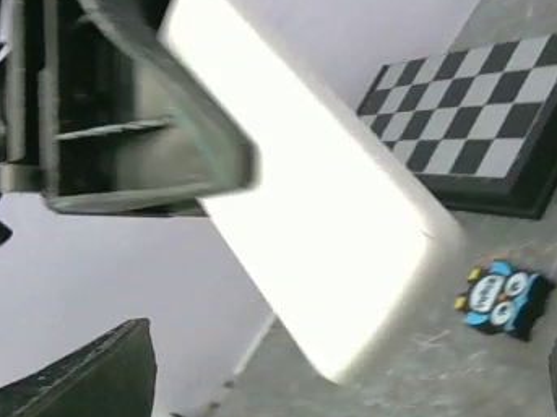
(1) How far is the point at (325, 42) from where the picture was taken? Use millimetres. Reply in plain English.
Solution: Depth: 825 millimetres.
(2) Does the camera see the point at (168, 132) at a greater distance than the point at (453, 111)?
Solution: No
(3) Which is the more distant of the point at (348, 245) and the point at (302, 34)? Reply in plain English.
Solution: It's the point at (302, 34).
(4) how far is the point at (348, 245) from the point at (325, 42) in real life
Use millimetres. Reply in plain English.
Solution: About 685 millimetres, straight-line.
